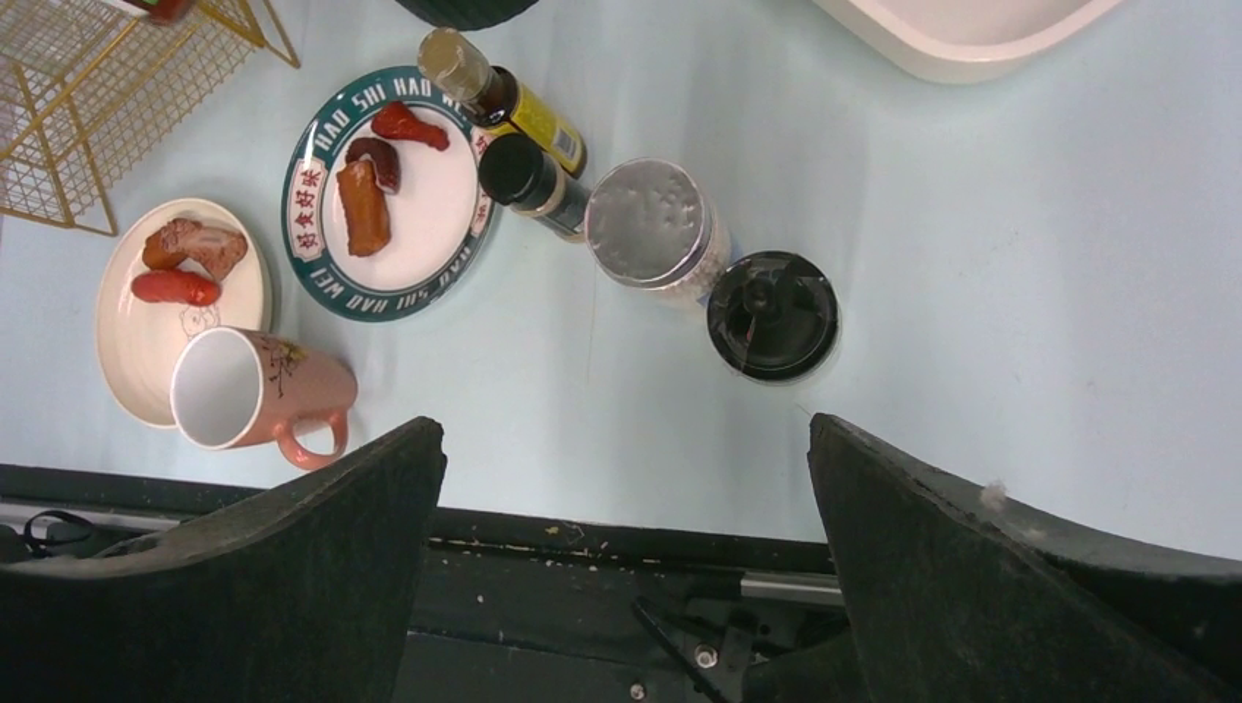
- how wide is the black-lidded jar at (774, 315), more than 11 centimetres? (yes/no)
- No.
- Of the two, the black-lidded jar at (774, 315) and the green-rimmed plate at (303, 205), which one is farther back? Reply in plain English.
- Between the black-lidded jar at (774, 315) and the green-rimmed plate at (303, 205), the object deeper in the scene is the green-rimmed plate.
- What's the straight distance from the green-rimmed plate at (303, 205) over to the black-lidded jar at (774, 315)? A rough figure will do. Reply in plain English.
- The straight-line distance between the green-rimmed plate at (303, 205) and the black-lidded jar at (774, 315) is 41 centimetres.
